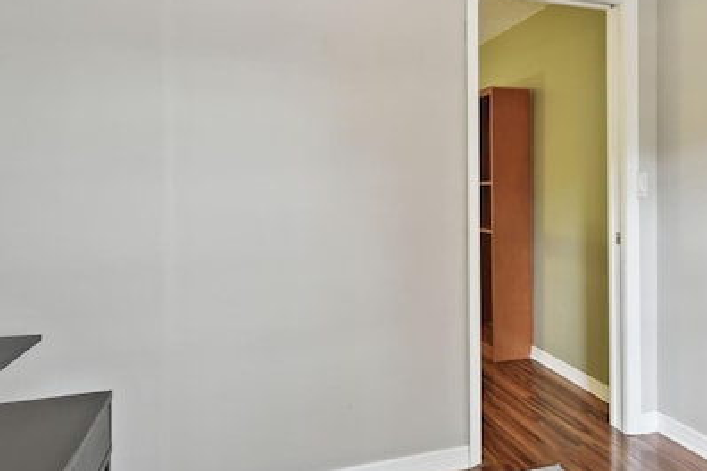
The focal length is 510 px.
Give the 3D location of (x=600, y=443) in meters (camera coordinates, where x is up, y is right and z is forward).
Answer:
(-0.99, 1.18, 2.35)

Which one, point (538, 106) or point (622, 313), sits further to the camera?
point (538, 106)

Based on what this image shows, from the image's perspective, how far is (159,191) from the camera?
1917 millimetres

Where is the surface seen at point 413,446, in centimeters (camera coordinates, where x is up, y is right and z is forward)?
(-89, 26, 219)

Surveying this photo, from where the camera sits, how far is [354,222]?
6.83 ft

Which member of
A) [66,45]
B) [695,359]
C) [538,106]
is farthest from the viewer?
[538,106]

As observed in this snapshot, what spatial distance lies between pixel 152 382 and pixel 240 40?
129 cm

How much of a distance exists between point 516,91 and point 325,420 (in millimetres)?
2492

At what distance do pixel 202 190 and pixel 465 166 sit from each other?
1.06m

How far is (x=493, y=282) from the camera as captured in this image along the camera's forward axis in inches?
137

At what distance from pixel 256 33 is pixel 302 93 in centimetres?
28

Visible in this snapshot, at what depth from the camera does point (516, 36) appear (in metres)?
3.59

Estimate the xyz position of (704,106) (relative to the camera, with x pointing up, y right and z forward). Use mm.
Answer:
(586, 1588, 2117)

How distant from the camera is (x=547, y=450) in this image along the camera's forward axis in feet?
7.59

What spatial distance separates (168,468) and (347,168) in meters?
1.28

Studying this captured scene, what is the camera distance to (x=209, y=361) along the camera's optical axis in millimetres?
1989

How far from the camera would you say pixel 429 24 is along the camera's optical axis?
210 centimetres

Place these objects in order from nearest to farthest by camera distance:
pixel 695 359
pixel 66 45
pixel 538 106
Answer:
pixel 66 45 → pixel 695 359 → pixel 538 106

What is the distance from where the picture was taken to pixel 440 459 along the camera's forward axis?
2.21 m

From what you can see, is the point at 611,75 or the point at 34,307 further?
the point at 611,75

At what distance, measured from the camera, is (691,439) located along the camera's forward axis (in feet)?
7.39

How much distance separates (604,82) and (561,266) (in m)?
1.19
